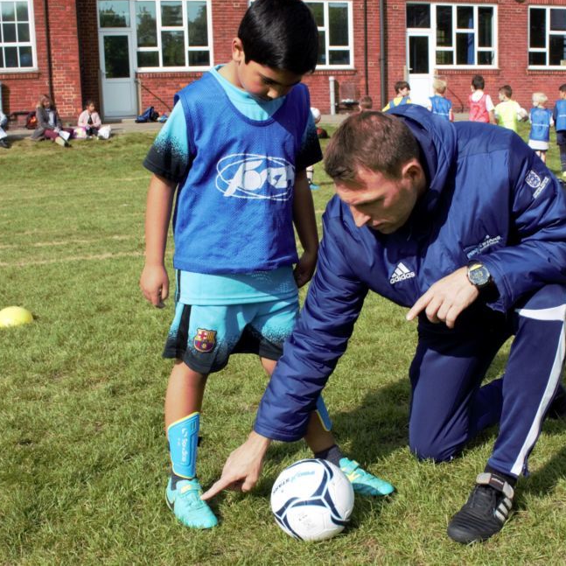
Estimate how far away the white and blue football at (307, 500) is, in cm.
302.5
